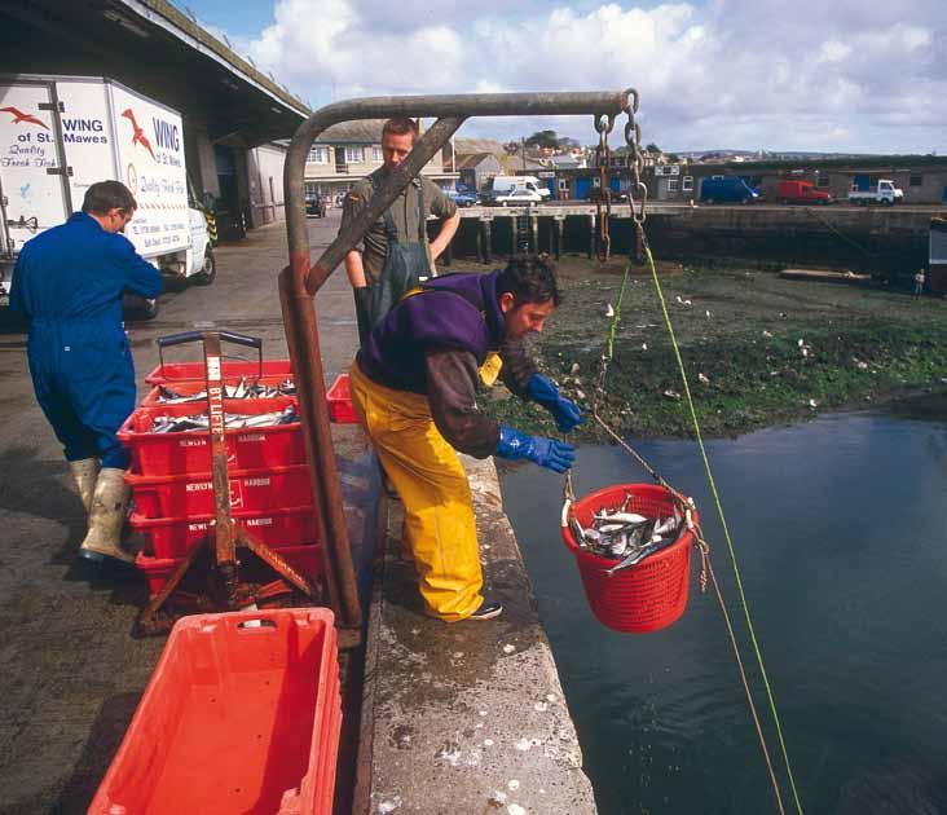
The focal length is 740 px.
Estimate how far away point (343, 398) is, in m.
4.406
